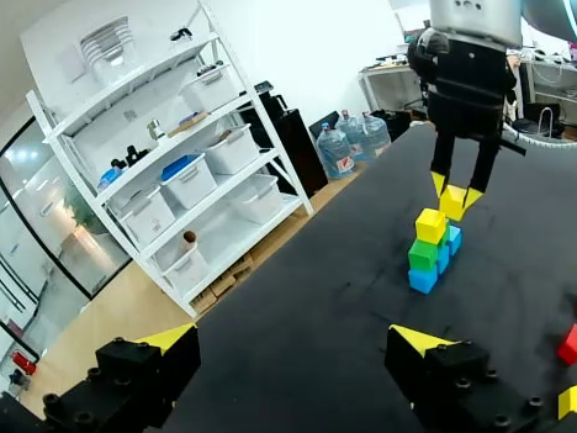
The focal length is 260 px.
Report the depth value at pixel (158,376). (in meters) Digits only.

0.065

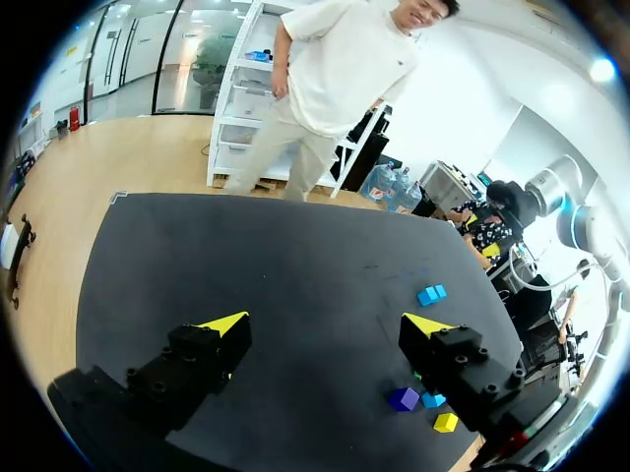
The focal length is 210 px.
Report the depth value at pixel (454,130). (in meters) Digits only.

2.063

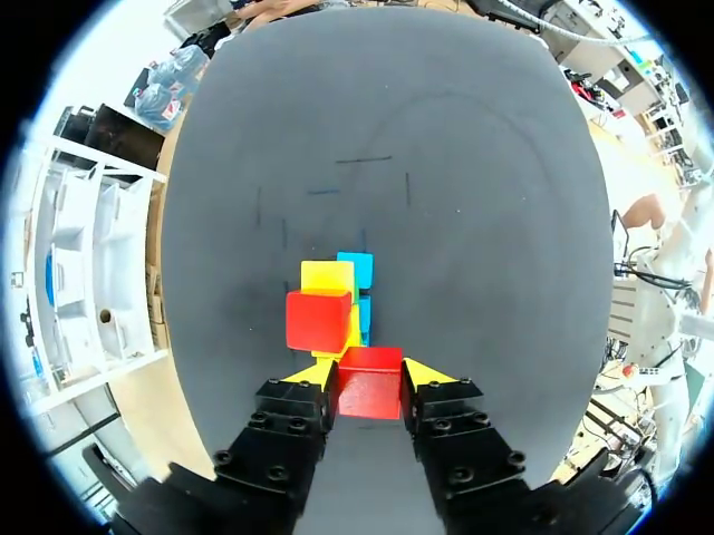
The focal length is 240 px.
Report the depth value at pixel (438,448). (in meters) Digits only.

0.047

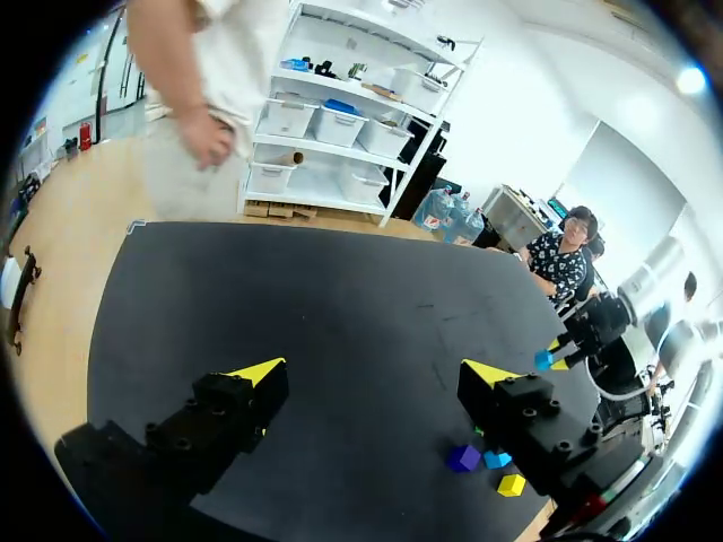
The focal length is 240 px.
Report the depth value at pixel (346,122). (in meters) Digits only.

1.170

